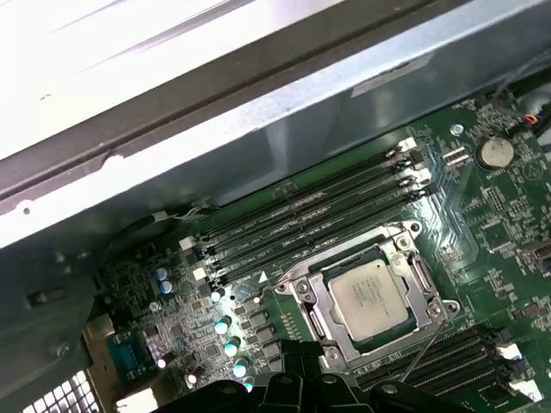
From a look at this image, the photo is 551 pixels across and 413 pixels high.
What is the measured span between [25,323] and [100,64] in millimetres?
205

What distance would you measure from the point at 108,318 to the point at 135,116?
0.543ft

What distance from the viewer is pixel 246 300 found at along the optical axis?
0.709 ft

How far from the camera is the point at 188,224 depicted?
0.223m

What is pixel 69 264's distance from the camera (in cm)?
16.8

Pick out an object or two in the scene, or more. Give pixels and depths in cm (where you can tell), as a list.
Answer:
- cpu (372, 297): 21.0 cm
- cover (426, 277): 21.1 cm
- thin wire locking lever (416, 362)

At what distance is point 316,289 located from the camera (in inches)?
8.38

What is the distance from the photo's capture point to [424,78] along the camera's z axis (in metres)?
0.141

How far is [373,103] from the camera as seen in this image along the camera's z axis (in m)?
0.146

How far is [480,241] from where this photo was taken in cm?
21.6

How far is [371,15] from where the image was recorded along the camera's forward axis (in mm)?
75

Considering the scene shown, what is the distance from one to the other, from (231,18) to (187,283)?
0.647ft

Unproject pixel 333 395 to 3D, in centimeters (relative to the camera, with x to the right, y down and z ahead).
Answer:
(1.8, 5.7, 10.4)

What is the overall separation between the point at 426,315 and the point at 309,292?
0.239ft

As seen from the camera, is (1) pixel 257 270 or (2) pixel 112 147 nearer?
(2) pixel 112 147

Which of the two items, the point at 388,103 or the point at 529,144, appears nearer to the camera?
the point at 388,103

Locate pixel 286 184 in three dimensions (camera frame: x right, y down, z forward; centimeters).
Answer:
(0.8, -1.8, 22.4)

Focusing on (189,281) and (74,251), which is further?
(189,281)
